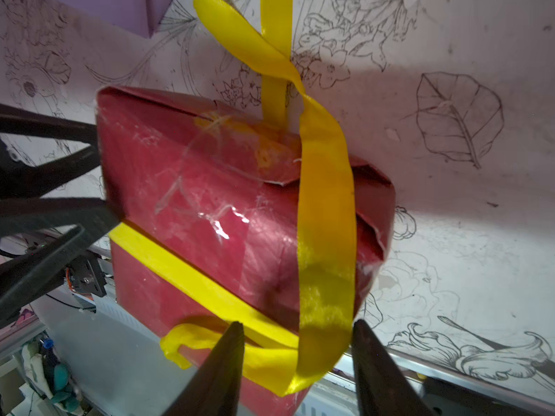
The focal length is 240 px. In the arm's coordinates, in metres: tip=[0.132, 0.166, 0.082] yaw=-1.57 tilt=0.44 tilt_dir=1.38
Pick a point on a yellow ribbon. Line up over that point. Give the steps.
Yellow ribbon: pixel (285, 364)
Going straight down, the gripper lands at: (298, 335)
Error right in the image ≈ -0.005 m
Error up in the image ≈ -0.016 m
Image right, in the arm's axes = (cos(yaw), sin(yaw)) = (cos(-1.57), sin(-1.57)) = (0.001, -1.000)
Image up, in the arm's axes = (-sin(yaw), cos(yaw)) = (1.000, 0.001)
Move = error right × image right + error up × image up = -0.005 × (0.001, -1.000) + (-0.016) × (1.000, 0.001) = (-0.016, 0.005) m
Goal = tip + move = (0.132, 0.166) + (-0.016, 0.005) = (0.116, 0.171) m
Distance to move = √((-0.016)² + 0.005²) = 0.017 m
Lined up already (within 0.02 m)? 0.017 < 0.02, so yes
